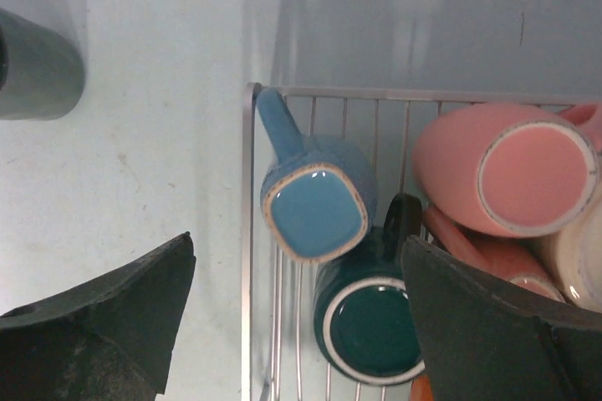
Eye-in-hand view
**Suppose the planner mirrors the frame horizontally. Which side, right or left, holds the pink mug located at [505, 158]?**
left

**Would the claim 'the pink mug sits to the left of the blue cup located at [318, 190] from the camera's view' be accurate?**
no

